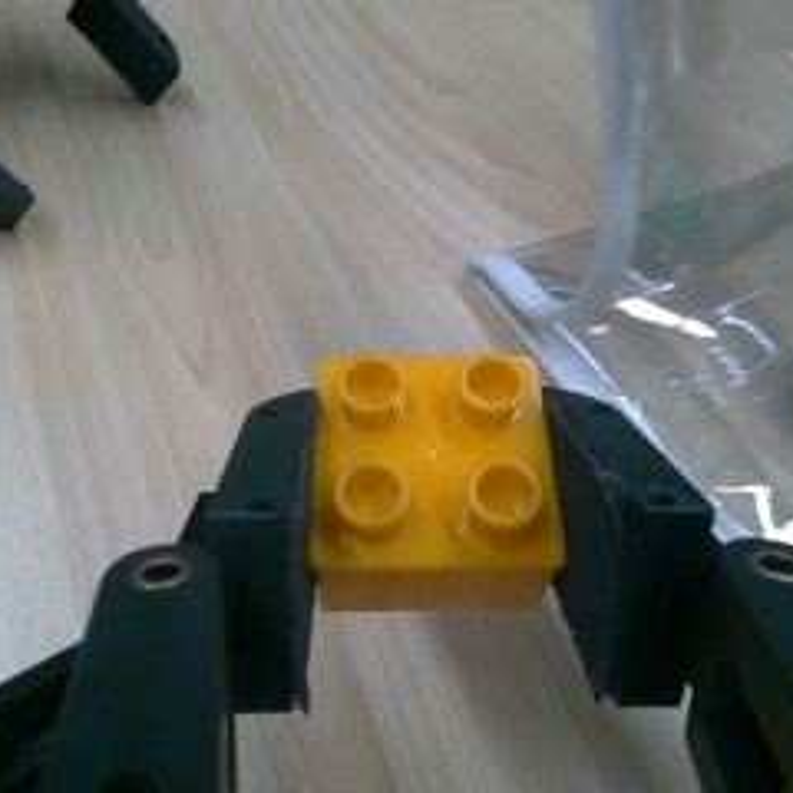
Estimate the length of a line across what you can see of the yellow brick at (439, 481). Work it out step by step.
Actual size ≈ 3.6 cm
Edge pixels: (439, 358), (439, 609)
Size in the image = 609 − 358 = 251 px
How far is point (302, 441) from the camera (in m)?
0.09
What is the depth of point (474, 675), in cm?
14.9
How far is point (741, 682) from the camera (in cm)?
6.2
